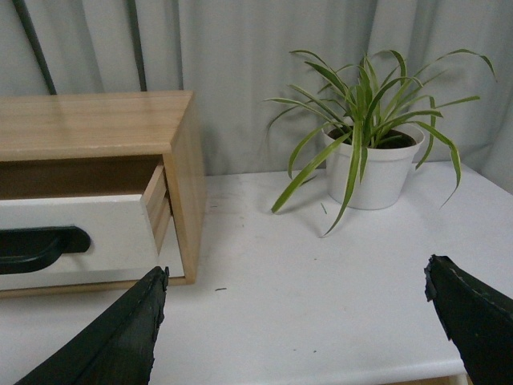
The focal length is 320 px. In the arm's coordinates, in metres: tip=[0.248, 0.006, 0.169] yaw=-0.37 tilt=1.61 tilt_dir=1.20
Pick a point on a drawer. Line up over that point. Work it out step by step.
Drawer: pixel (95, 241)
Where the gripper would land: below the picture
Offset right in the picture ~ -0.158 m
Offset up in the picture ~ 0.158 m
Picture right, in the arm's axes = (cos(yaw), sin(yaw)) = (cos(-0.37), sin(-0.37)) = (0.932, -0.362)
Picture up, in the arm's axes = (-sin(yaw), cos(yaw)) = (0.362, 0.932)
Move = offset right * picture right + offset up * picture up = -0.158 * (0.932, -0.362) + 0.158 * (0.362, 0.932) = (-0.090, 0.204) m
Target = tip + move = (0.248, 0.006) + (-0.090, 0.204) = (0.158, 0.210) m
Distance to move = sqrt((-0.090)**2 + 0.204**2) = 0.223 m
Already lined up (within 0.02 m)? 0.223 >= 0.02, so no
